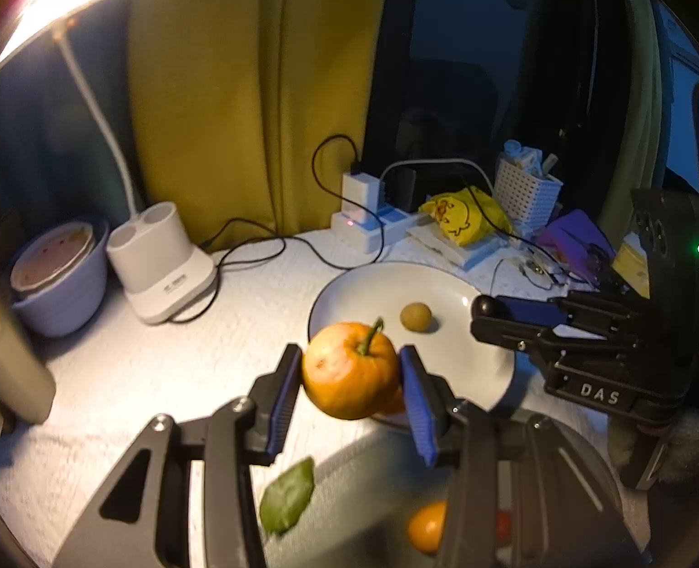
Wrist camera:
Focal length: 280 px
- Does the white plate @ (460, 375) or the stemmed orange @ (350, 375) sit farther from the camera?
- The white plate.
- What is the depth value of point (291, 479)?
- 14.2 cm.
- Point (191, 231) is how far from point (371, 481)?
- 31.6 cm.
